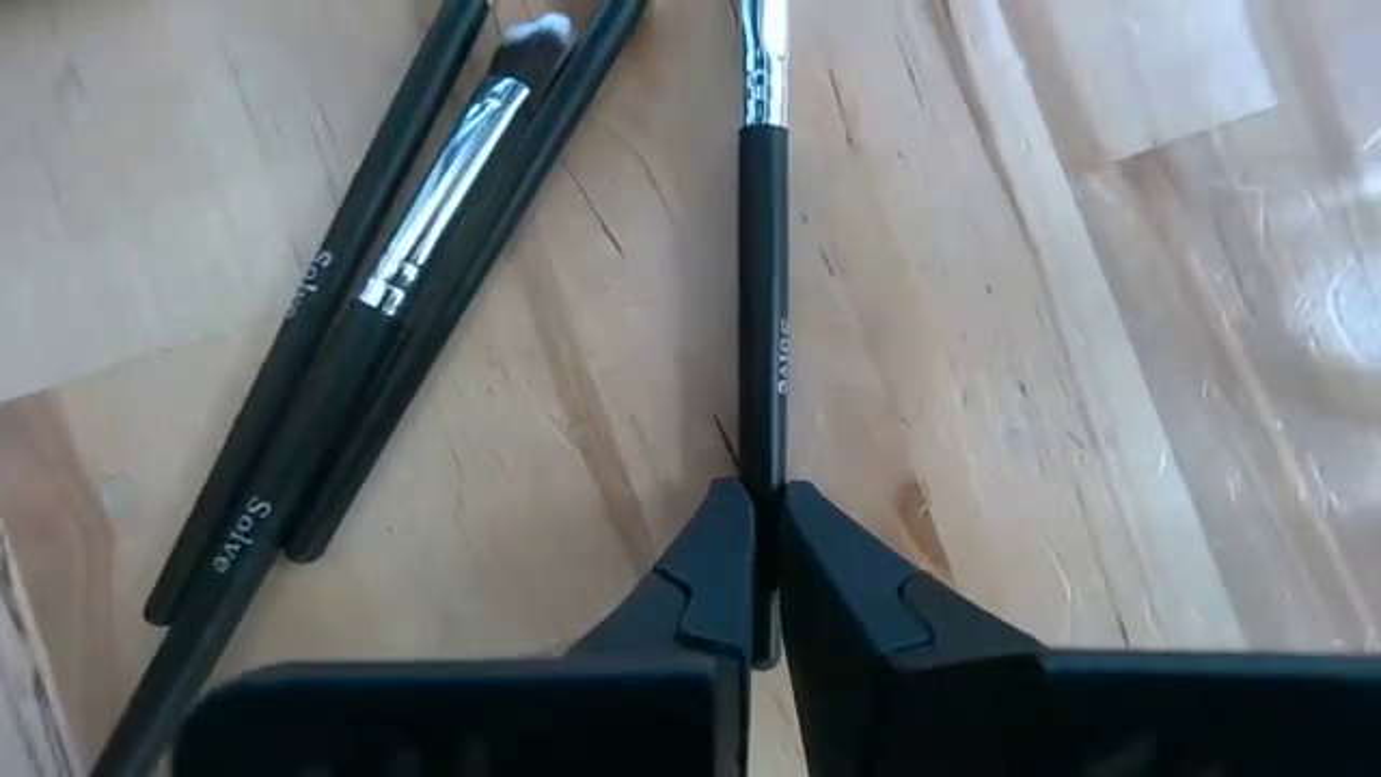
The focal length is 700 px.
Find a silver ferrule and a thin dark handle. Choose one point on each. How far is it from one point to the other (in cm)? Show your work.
Silver ferrule: at (471, 143), depth ≈ 9.8 cm
Thin dark handle: at (764, 244), depth ≈ 10.0 cm
Difference across the image ≈ 4.4 cm
Depth difference = 10.0 - 9.8 = 0.2 cm
Total distance = sqrt(difference across the image^2 + depth difference^2) = sqrt(4.4^2 + 0.2^2) = 4.4 cm
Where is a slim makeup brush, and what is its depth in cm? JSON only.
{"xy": [534, 50], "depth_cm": 10.0}
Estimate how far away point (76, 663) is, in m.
0.097
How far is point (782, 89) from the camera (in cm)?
10.4
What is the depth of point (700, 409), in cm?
10.4
